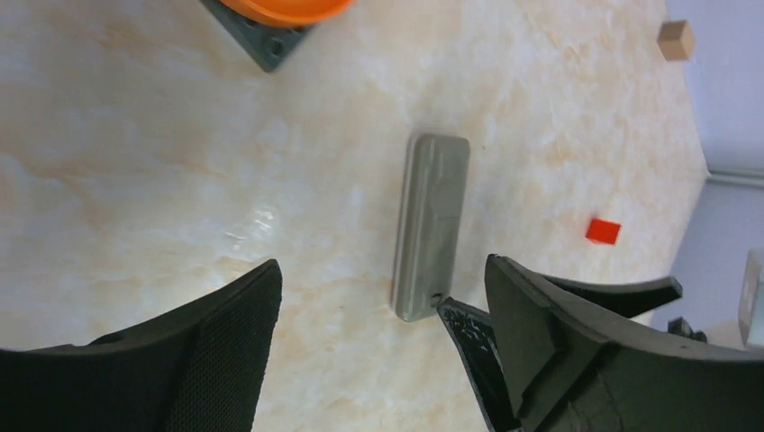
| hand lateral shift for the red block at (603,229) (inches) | right: 9.9 |
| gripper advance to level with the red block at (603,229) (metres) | 0.199 |
